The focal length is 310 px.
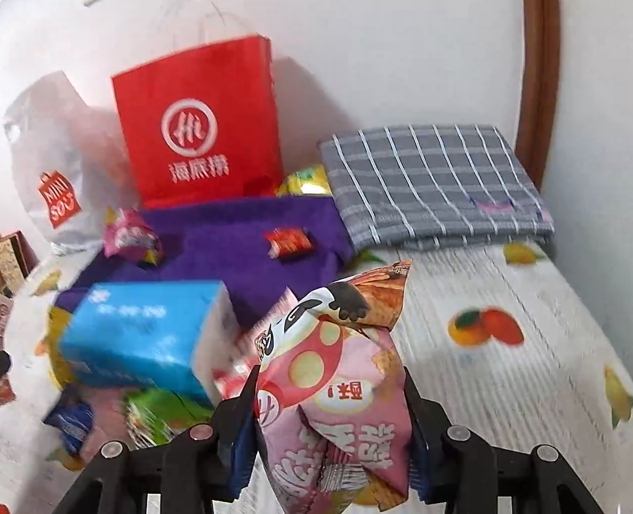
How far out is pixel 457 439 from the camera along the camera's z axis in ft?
0.207

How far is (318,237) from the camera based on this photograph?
368 mm

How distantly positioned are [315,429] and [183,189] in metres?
0.451

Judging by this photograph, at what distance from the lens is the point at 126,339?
0.654 ft

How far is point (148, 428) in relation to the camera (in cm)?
15.8

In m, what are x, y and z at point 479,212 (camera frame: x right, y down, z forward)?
(0.223, -0.067, 0.383)

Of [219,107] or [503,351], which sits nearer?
[503,351]

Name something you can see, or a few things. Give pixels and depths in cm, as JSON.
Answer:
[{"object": "pink snack bag", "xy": [339, 406], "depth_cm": 7.4}]

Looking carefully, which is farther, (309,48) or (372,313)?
(309,48)

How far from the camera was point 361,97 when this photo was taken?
48.1 centimetres

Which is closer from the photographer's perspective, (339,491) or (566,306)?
(339,491)

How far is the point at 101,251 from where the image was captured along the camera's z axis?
14.45 inches

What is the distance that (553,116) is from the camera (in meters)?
0.410

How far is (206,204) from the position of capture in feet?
1.453

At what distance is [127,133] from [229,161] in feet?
0.568

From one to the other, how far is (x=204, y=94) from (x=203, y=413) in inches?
14.96

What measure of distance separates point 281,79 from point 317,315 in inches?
19.51

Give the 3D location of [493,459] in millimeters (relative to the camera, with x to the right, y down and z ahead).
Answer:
(43, 48, 54)
